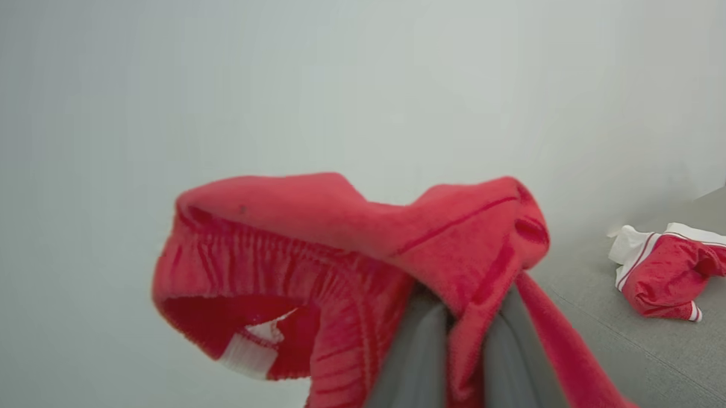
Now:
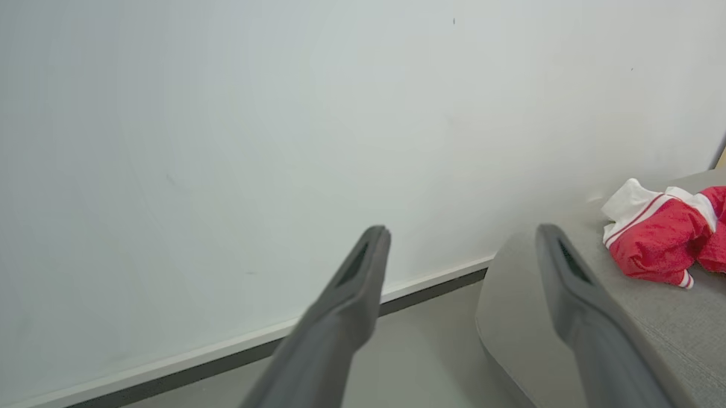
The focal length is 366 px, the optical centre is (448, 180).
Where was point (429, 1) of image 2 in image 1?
[429, 95]
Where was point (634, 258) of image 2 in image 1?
[641, 296]
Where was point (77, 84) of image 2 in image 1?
[159, 219]
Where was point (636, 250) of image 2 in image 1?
[641, 289]
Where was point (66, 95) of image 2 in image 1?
[151, 229]
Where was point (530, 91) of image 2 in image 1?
[532, 146]
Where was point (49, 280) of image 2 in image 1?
[144, 379]
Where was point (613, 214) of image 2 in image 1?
[619, 259]
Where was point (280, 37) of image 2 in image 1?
[312, 151]
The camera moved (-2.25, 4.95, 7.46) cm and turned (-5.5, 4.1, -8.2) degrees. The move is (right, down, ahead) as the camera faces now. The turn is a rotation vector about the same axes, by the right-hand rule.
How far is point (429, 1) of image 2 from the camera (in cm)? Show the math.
Match in image 1: (429, 95)
Lens distortion: small
Without the rotation = (429, 95) rotated by (5.5, -4.1, 8.2) degrees = (417, 53)
Parallax in y = 53 - 1 = 52 px
Pixels from centre = 53 - 180 = -127 px
Depth = (focal length * move down - pixels from centre * move ahead) / parallax = (366 * 4.95 - (-127) * 7.46) / 52 = (1811.7 - (-947.42)) / 52 = 2759.12 / 52 = 53.1 cm
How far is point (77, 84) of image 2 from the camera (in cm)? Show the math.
Match in image 1: (159, 219)
Lens distortion: too large to triangulate
Depth by eye: about 35.1 cm
